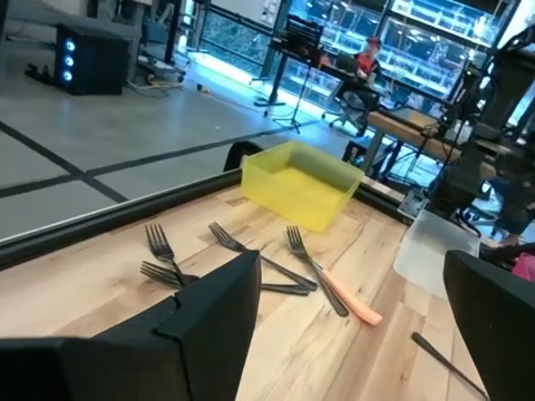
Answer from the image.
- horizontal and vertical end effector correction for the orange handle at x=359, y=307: right by 0.040 m; down by 0.236 m
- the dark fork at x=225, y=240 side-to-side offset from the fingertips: left by 0.147 m
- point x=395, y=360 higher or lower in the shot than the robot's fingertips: lower
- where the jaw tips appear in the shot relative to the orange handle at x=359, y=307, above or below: above
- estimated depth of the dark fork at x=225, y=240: 0.517 m
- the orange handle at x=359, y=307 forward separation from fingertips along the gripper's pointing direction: 0.305 m
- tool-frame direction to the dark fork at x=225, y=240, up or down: down
